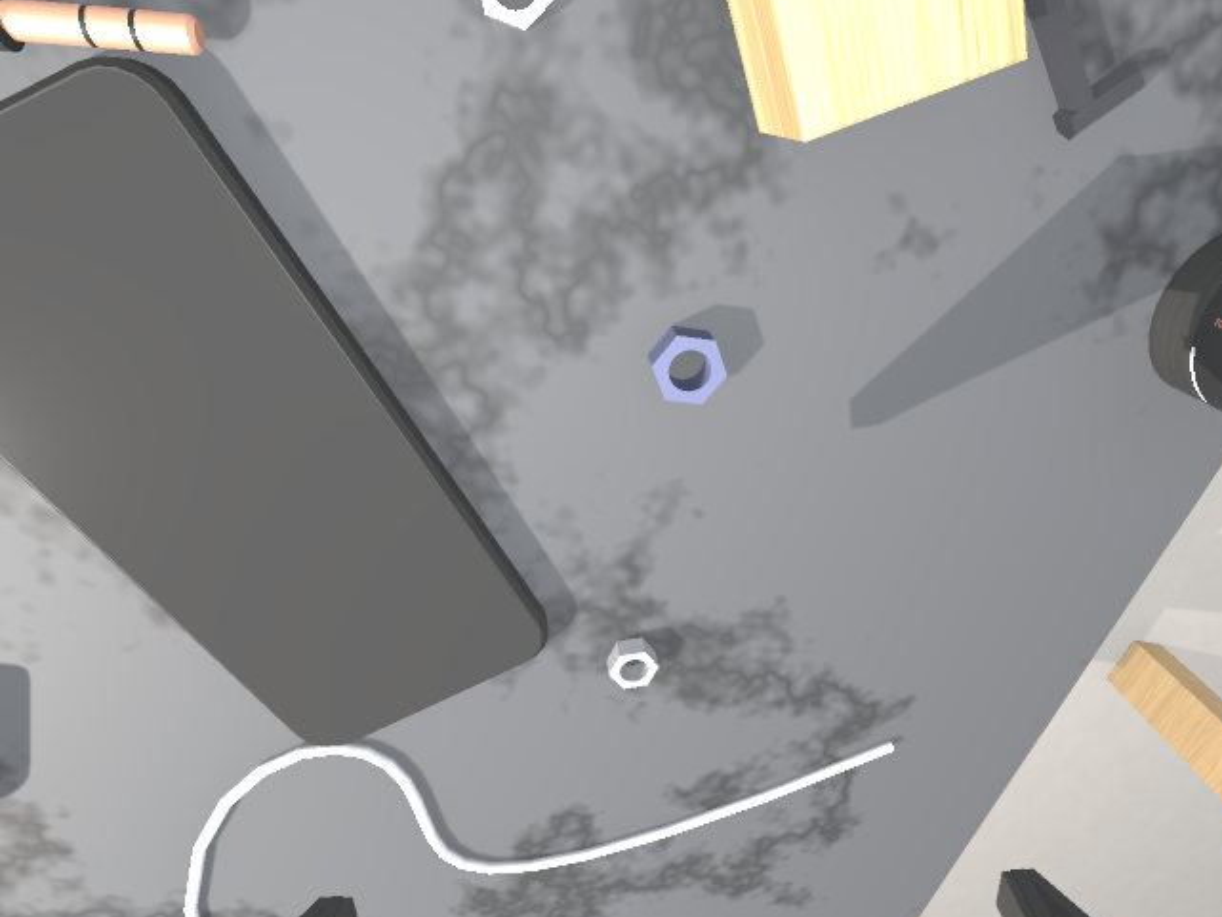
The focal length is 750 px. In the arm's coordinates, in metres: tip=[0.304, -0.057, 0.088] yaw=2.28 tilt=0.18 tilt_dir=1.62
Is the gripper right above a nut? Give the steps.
Nut: pixel (631, 672)
Where the gripper would land: (621, 570)
Gap right in the picture ≈ 0.000 m
Gap up in the picture ≈ -0.035 m
Picture right, in the arm's axes = (cos(yaw), sin(yaw)) = (cos(2.28), sin(2.28)) = (-0.651, 0.759)
Picture up, in the arm's axes = (-sin(yaw), cos(yaw)) = (-0.759, -0.651)
Move = gap right × picture right + gap up × picture up = 0.000 × (-0.651, 0.759) + (-0.035) × (-0.759, -0.651) = (0.027, 0.023) m
New position = tip + move = (0.304, -0.057) + (0.027, 0.023) = (0.331, -0.034) m
Length of the move = √(0.027² + 0.023²) = 0.035 m
Lined up (within 0.02 m)? 0.035 ≥ 0.02, so no
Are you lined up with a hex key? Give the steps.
Hex key: pixel (1068, 60)
Where the gripper would land: (621, 570)
Gap right in the picture ≈ 0.102 m
Gap up in the picture ≈ 0.123 m
Picture right, in the arm's axes = (cos(yaw), sin(yaw)) = (cos(2.28), sin(2.28)) = (-0.651, 0.759)
Picture up, in the arm's axes = (-sin(yaw), cos(yaw)) = (-0.759, -0.651)
Move = gap right × picture right + gap up × picture up = 0.102 × (-0.651, 0.759) + 0.123 × (-0.759, -0.651) = (-0.160, -0.003) m
New position = tip + move = (0.304, -0.057) + (-0.160, -0.003) = (0.144, -0.060) m
Length of the move = √((-0.160)² + (-0.003)²) = 0.160 m
Lined up (within 0.02 m)? 0.160 ≥ 0.02, so no
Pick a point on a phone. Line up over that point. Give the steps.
Phone: pixel (229, 420)
Where the gripper would land: (621, 570)
Gap right in the picture ≈ -0.084 m
Gap up in the picture ≈ 0.057 m
Picture right, in the arm's axes = (cos(yaw), sin(yaw)) = (cos(2.28), sin(2.28)) = (-0.651, 0.759)
Picture up, in the arm's axes = (-sin(yaw), cos(yaw)) = (-0.759, -0.651)
Move = gap right × picture right + gap up × picture up = -0.084 × (-0.651, 0.759) + 0.057 × (-0.759, -0.651) = (0.011, -0.101) m
New position = tip + move = (0.304, -0.057) + (0.011, -0.101) = (0.315, -0.158) m
Length of the move = √(0.011² + (-0.101)²) = 0.102 m
Lined up already (within 0.02 m)? 0.102 ≥ 0.02, so no
